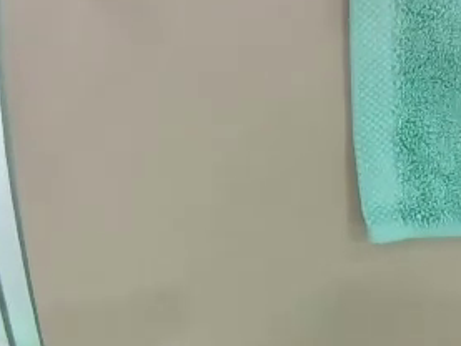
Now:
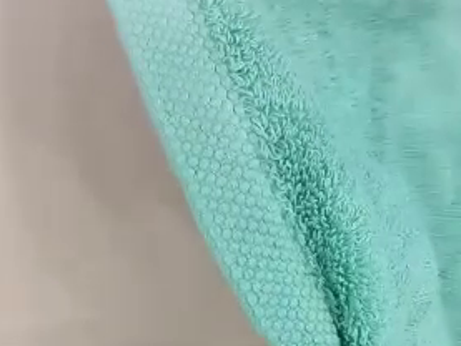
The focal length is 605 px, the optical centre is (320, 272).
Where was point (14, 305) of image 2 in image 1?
[273, 162]
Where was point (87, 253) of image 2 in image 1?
[343, 115]
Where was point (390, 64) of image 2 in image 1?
out of view
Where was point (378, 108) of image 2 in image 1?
out of view
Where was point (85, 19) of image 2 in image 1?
out of view
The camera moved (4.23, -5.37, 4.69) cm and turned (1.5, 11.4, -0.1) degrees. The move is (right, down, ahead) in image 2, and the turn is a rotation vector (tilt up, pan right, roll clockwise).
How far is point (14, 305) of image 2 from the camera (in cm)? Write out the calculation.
In image 1: (273, 162)
Lens distortion: too large to triangulate
Depth: about 20.5 cm
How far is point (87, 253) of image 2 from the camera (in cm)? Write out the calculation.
In image 1: (343, 115)
Lens distortion: too large to triangulate
Depth: about 20.5 cm
